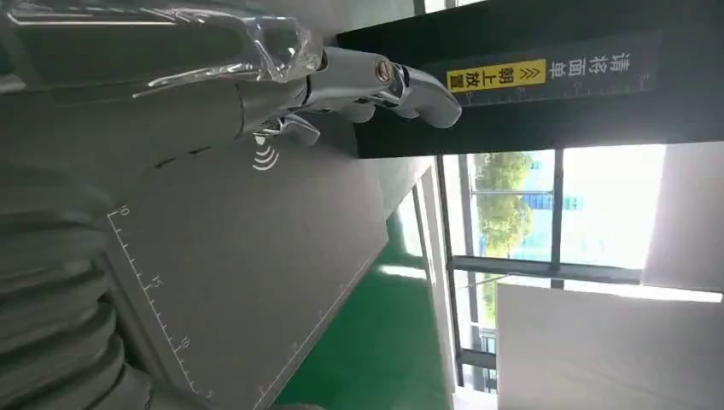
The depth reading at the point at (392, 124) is 425 mm.
